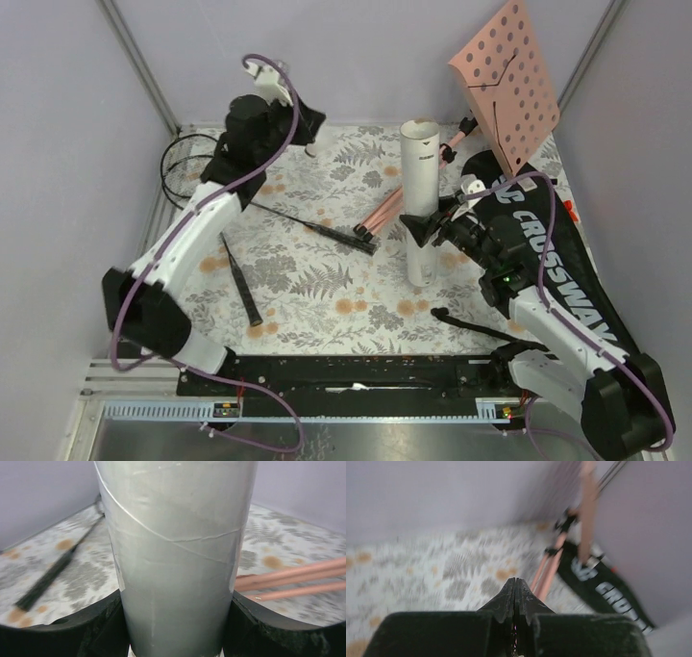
<question>Find the distance between point (235, 612) and the camera.</question>
<answer>Approximately 3.8 in</answer>
<question>Find the distance between the tube at (175, 531) and the camera.</question>
<answer>Approximately 2.6 in</answer>
<question>Find the distance between point (335, 621) and the camera.</question>
<answer>Approximately 13.2 in</answer>
<question>Find the distance between point (240, 488) and the camera.</question>
<answer>Approximately 2.5 in</answer>
